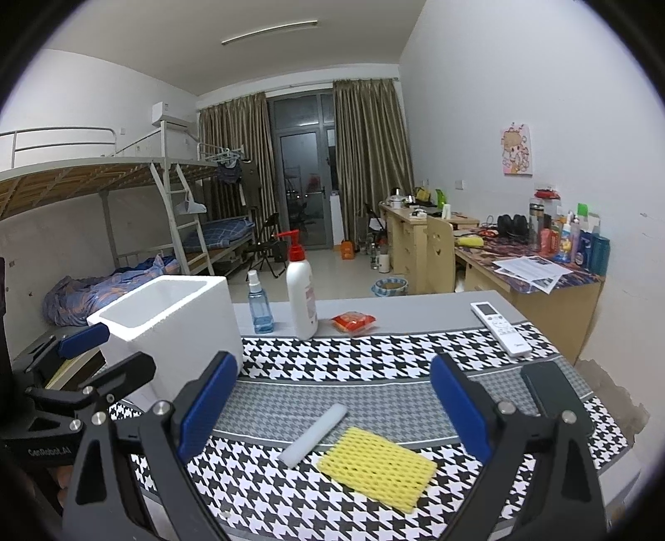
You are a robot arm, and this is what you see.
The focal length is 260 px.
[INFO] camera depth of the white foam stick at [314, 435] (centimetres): 25.1
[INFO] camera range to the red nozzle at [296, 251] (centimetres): 42.0
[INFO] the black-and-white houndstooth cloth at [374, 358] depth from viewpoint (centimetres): 38.7
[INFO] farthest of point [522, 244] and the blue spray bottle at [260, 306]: point [522, 244]
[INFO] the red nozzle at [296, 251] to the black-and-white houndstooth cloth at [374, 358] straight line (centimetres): 21.5
